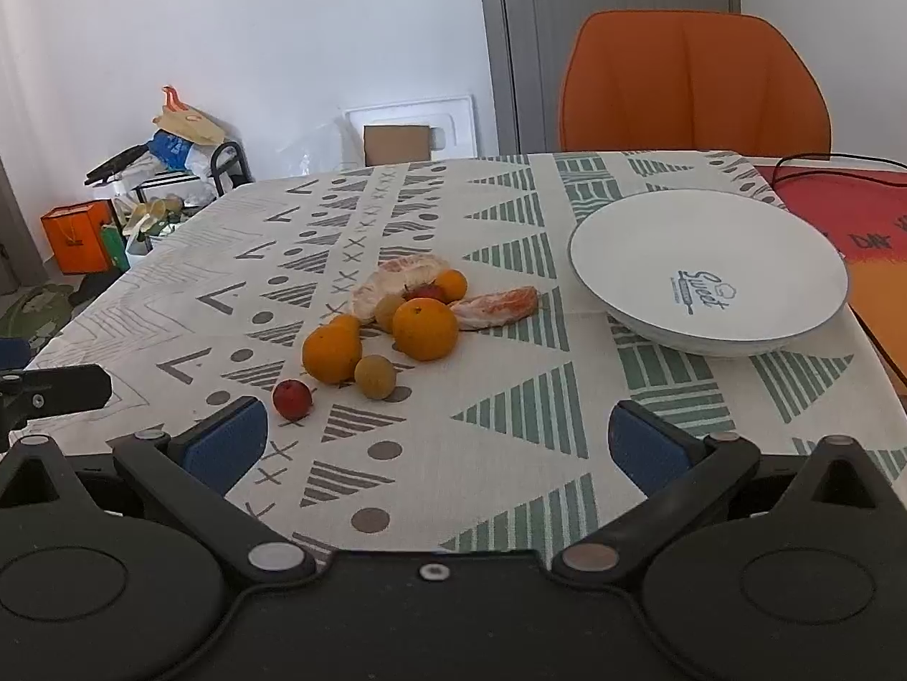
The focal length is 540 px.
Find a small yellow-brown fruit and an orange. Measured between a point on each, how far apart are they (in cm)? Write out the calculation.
Small yellow-brown fruit: pixel (373, 372), depth ~ 31.8 cm
Orange: pixel (425, 326), depth ~ 33.4 cm
Gap in the image plane ~ 4.0 cm
Depth gap = 33.4 - 31.8 = 1.6 cm
Distance = sqrt(gap in the image plane**2 + depth gap**2) = sqrt(4.0**2 + 1.6**2) = 4.3 cm
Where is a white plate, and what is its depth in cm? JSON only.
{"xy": [724, 275], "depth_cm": 36.5}
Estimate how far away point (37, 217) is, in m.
2.241
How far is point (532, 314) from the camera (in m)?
0.371
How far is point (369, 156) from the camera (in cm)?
189.4
